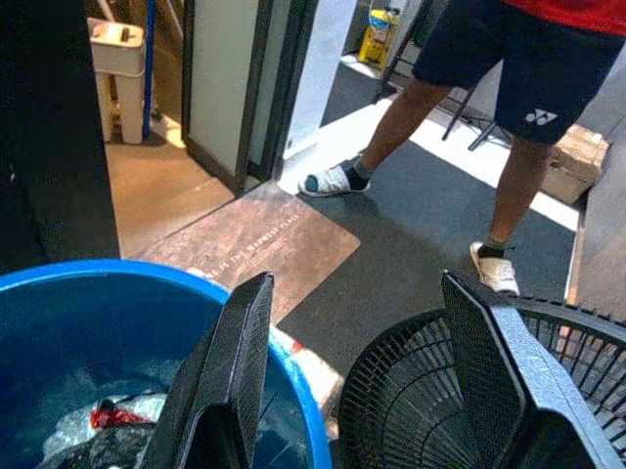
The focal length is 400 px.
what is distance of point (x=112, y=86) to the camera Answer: About 1193 mm.
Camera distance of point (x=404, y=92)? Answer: About 1098 mm.
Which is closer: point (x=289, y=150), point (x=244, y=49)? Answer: Point (x=244, y=49).
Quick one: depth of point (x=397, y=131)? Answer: About 1153 mm.
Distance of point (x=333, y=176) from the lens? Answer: About 1293 mm.
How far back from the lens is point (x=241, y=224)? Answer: About 1117 mm.
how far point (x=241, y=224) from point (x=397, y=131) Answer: About 528 mm.
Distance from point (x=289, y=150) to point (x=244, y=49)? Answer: About 360 mm.
